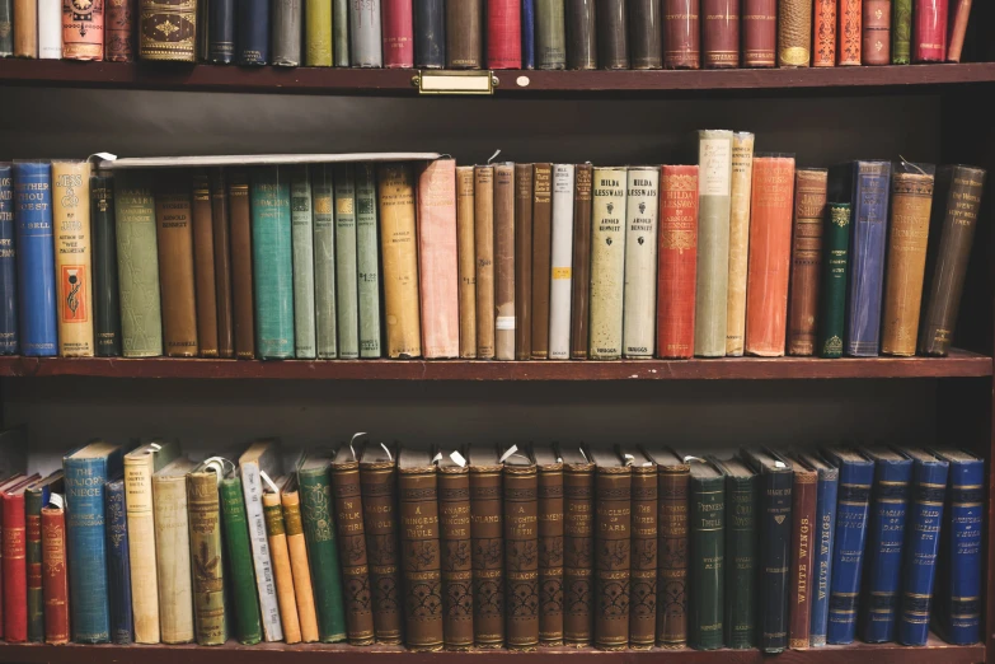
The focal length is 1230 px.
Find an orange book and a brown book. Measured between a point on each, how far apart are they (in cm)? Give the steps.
Orange book: pixel (769, 255), depth ~ 123.0 cm
Brown book: pixel (487, 547), depth ~ 125.0 cm
Offset in the image plane ~ 40.8 cm
Depth offset = 125.0 - 123.0 = 2.0 cm
Distance = sqrt(offset in the image plane**2 + depth offset**2) = sqrt(40.8**2 + 2.0**2) = 40.8 cm
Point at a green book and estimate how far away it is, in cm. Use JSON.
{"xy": [346, 263], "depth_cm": 122.4}
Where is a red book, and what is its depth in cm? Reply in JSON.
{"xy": [677, 262], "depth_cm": 122.0}
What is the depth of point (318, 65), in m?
1.20
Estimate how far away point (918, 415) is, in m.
1.42
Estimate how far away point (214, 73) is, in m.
1.20
